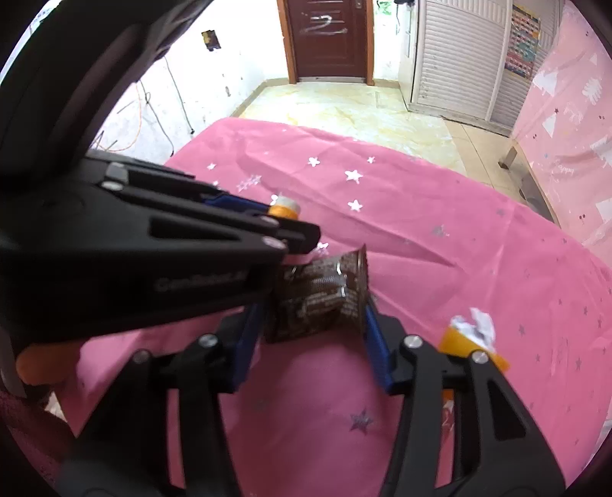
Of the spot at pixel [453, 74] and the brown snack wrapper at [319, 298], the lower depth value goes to the brown snack wrapper at [319, 298].
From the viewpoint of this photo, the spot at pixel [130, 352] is 11.5 cm away.
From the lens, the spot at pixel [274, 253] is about 6.2 cm away.
